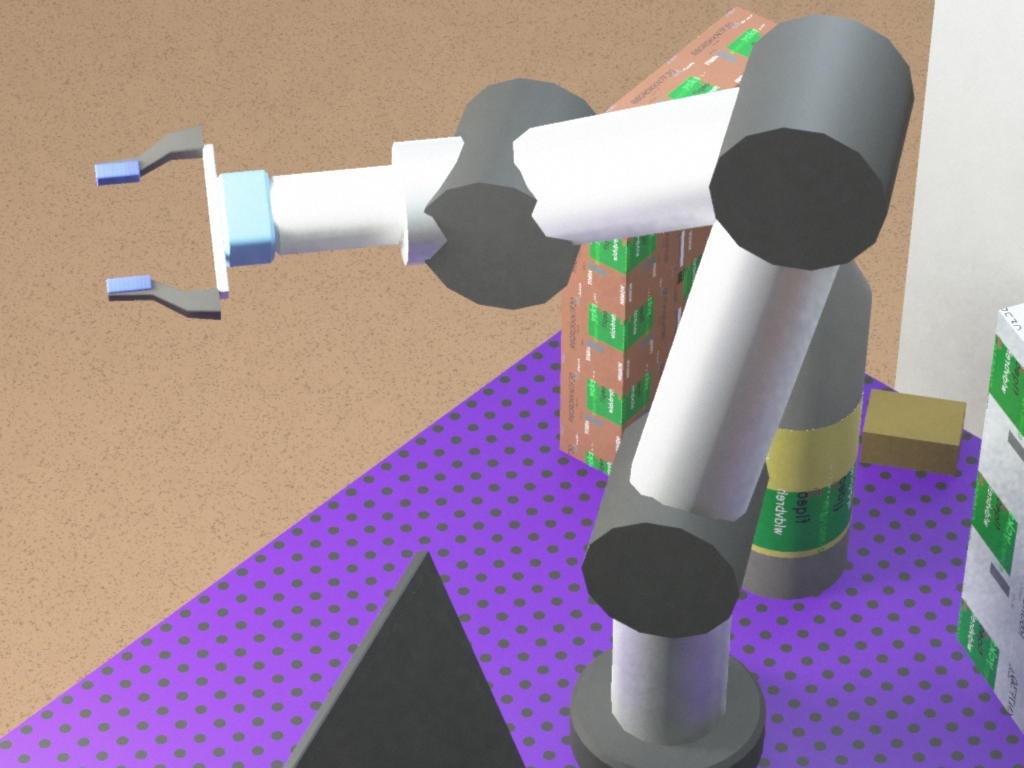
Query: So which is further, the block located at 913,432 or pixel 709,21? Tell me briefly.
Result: Pixel 709,21, by depth.
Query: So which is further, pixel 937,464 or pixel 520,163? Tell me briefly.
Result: Pixel 937,464, by depth.
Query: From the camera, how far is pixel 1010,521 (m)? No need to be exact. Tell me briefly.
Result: Depth: 2.1 meters.
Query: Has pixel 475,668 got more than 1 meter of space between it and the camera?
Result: Yes.
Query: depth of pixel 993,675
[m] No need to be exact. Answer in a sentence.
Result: It's 2.2 meters away.
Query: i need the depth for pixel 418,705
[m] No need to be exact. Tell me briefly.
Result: 2.0 meters, roughly.
